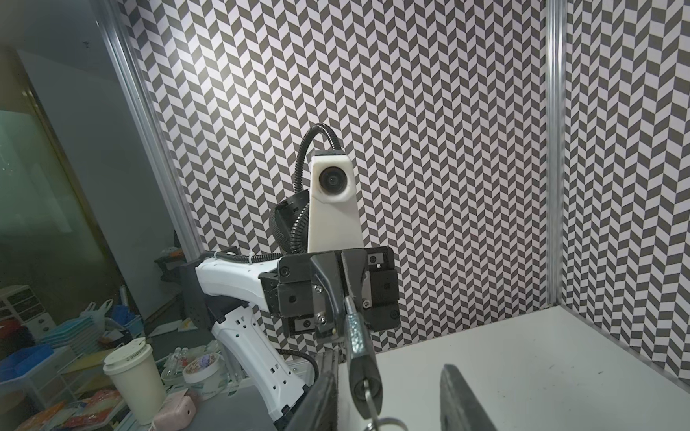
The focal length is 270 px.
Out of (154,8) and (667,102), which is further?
(154,8)

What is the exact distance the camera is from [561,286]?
73.2 cm

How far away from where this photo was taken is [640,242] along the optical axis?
48.3cm

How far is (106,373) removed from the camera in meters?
0.672

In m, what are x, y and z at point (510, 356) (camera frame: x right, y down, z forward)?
(0.430, 0.342, 0.606)

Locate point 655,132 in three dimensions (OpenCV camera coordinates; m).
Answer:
(0.600, -0.155, 0.439)

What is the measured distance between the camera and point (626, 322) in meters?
0.526

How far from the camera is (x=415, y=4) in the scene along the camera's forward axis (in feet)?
2.113

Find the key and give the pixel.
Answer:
(369, 391)

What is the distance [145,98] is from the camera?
68.6cm

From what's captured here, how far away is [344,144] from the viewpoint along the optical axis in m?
0.701

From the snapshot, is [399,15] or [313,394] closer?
[313,394]

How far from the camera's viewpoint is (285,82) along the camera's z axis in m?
0.679

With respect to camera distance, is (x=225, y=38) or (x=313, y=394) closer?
(x=313, y=394)

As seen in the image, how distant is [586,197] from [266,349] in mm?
830

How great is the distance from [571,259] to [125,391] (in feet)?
3.996

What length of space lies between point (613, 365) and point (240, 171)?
99.4 centimetres

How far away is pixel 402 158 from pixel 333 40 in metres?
0.310
